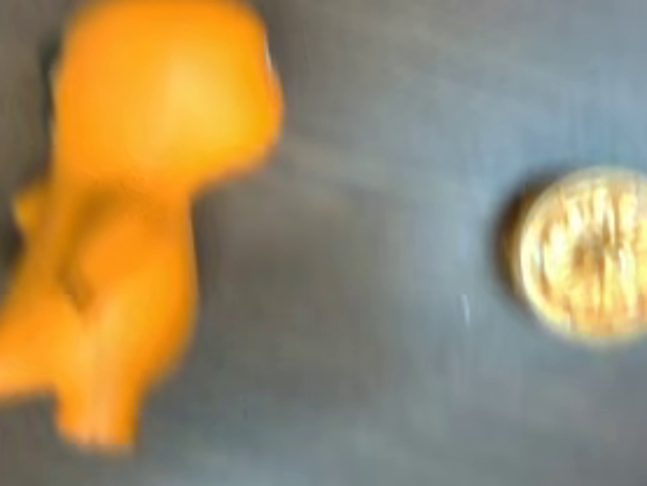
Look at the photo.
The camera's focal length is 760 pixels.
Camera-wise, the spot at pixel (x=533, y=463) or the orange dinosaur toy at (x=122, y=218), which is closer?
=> the orange dinosaur toy at (x=122, y=218)
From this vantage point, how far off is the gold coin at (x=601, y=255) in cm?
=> 24.7 cm
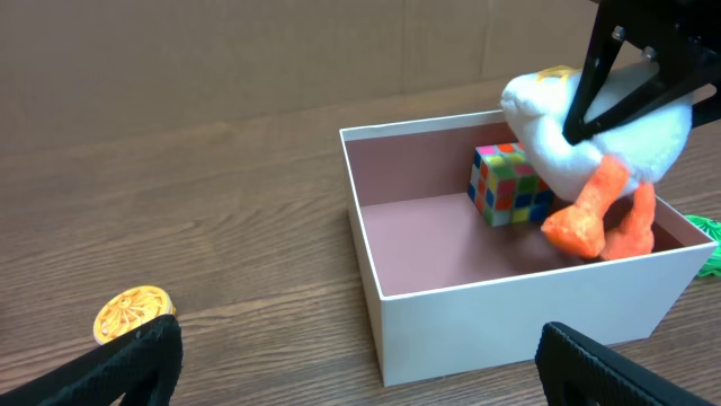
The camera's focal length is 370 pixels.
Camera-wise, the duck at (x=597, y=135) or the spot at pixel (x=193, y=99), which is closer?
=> the duck at (x=597, y=135)
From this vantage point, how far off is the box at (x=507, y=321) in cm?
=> 20.4 cm
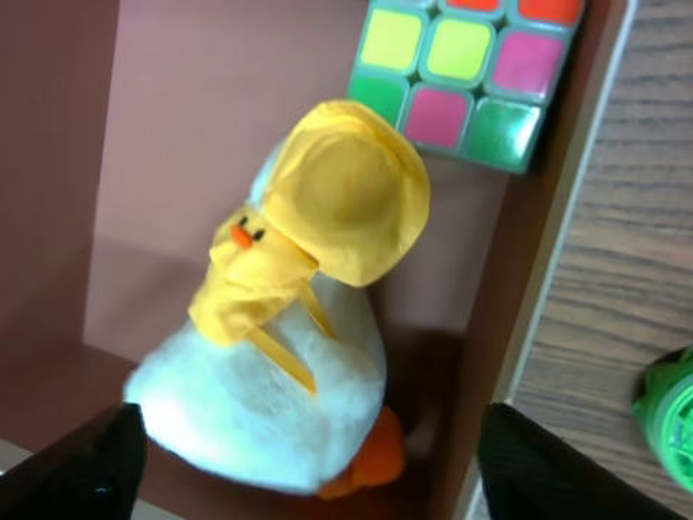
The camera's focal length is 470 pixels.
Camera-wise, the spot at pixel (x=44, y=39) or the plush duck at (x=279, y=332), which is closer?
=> the plush duck at (x=279, y=332)
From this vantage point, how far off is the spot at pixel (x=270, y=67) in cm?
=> 19.9 cm
